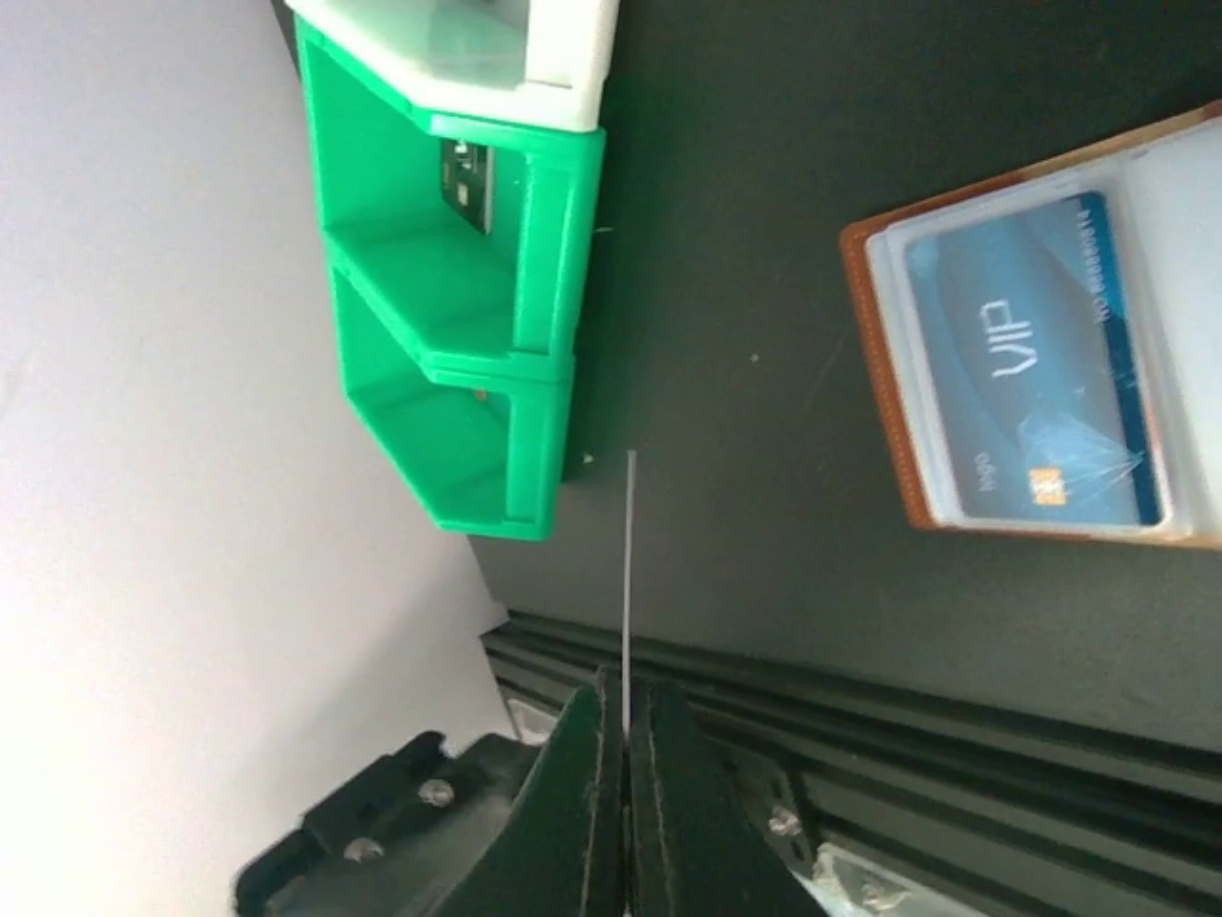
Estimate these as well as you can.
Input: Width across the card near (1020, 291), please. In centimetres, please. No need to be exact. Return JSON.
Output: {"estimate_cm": 5}
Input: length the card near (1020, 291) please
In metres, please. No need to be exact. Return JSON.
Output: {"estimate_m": 0.09}
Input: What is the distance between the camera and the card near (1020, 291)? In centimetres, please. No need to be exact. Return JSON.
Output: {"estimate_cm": 19}
